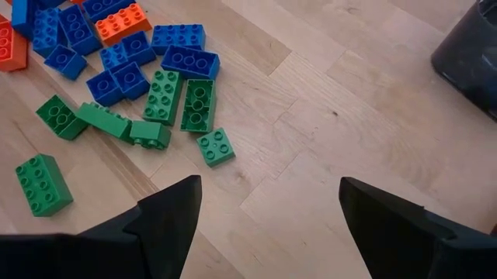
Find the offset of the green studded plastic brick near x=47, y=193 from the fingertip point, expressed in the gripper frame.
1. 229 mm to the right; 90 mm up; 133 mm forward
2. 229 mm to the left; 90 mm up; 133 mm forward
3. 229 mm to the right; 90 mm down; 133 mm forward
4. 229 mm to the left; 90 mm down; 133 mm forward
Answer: 4. 229 mm to the left; 90 mm down; 133 mm forward
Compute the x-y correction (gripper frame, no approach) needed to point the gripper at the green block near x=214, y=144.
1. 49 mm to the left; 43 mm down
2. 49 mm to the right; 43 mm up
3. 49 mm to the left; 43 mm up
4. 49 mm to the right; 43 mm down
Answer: 1. 49 mm to the left; 43 mm down
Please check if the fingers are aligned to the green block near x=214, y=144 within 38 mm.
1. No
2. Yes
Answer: 1. No
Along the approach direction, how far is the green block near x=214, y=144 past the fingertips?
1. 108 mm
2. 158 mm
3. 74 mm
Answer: 2. 158 mm
